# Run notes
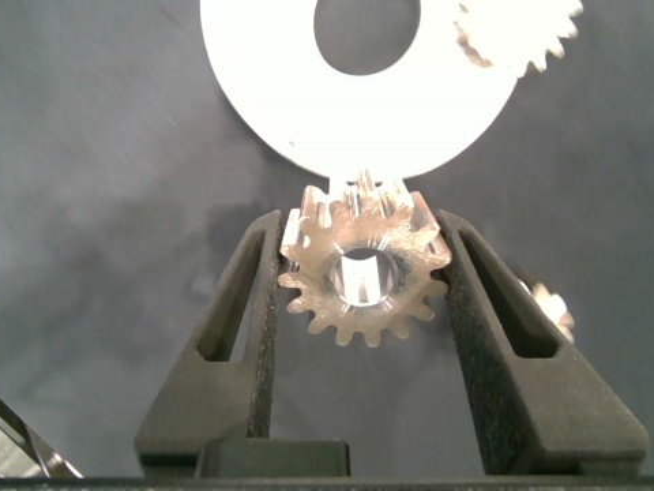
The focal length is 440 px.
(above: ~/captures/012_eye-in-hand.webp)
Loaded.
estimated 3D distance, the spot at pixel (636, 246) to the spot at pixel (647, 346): 6.1 cm
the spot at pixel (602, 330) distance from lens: 24.0 cm
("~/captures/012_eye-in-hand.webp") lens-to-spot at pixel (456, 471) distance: 26.9 cm
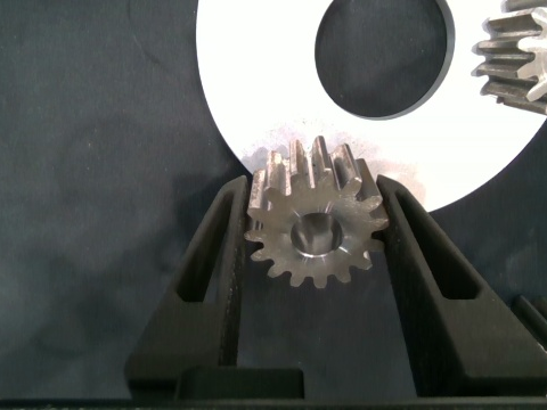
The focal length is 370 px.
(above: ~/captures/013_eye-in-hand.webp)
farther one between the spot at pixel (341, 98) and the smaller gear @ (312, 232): The spot at pixel (341, 98)
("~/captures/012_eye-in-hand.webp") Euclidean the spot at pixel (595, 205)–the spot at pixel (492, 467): 18.2 cm
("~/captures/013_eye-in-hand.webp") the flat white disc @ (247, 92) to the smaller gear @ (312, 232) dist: 6.5 cm
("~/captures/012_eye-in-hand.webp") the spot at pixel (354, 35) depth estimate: 19.4 cm
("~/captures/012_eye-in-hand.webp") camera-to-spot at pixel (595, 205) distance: 21.9 cm
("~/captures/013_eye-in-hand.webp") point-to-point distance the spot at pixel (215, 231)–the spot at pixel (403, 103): 9.5 cm
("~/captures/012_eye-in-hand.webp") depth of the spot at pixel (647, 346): 24.4 cm
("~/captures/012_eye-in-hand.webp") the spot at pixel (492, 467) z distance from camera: 8.1 cm
